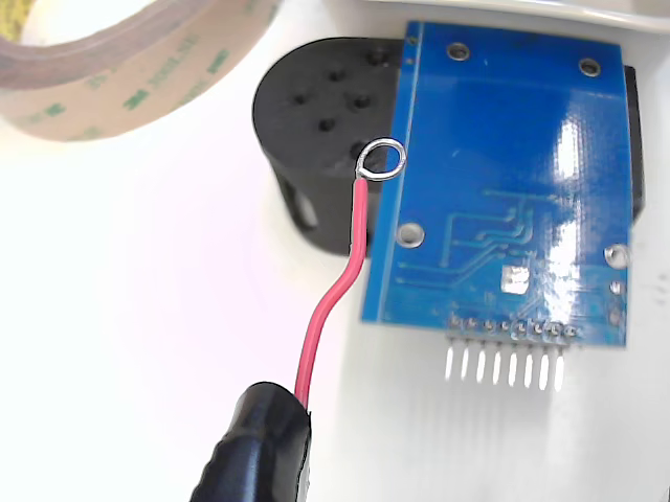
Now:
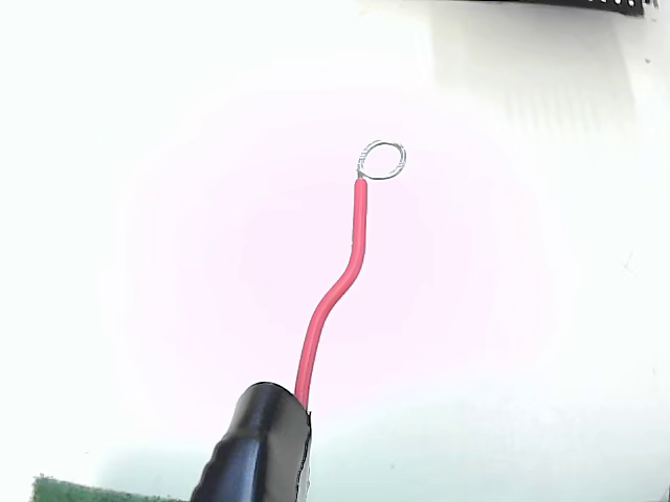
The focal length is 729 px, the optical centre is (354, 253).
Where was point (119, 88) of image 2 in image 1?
[56, 332]
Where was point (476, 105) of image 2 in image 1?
[380, 407]
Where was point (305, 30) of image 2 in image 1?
[224, 292]
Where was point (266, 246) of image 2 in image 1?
out of view
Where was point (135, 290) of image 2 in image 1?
out of view
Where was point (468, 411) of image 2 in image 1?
out of view
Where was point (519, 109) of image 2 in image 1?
[423, 414]
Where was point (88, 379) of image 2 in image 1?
out of view
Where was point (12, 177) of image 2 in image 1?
out of view
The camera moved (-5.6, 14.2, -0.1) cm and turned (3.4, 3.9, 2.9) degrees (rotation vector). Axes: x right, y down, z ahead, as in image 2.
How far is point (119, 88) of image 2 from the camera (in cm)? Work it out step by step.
Match in image 1: (56, 332)
Lens distortion: too large to triangulate
Depth ≈ 30.9 cm
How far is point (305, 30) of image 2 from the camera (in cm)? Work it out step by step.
Match in image 1: (224, 292)
Lens distortion: too large to triangulate
Depth ≈ 31.5 cm
